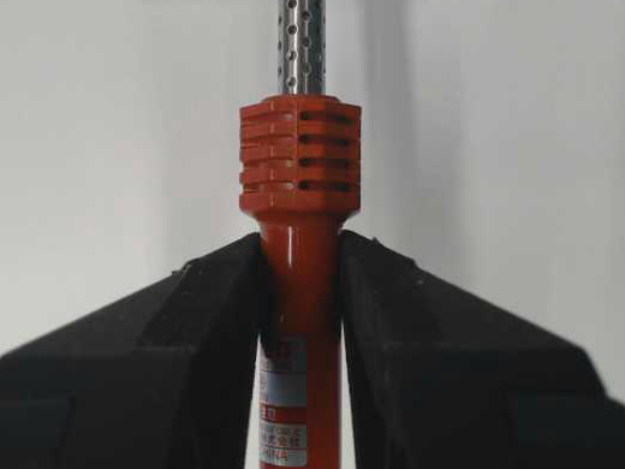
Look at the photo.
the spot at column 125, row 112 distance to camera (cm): 19
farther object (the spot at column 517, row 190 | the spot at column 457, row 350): spot at column 517, row 190
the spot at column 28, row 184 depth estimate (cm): 19
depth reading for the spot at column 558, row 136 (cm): 21
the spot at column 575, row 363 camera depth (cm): 8
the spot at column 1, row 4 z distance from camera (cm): 19
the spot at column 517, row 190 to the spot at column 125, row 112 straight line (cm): 10
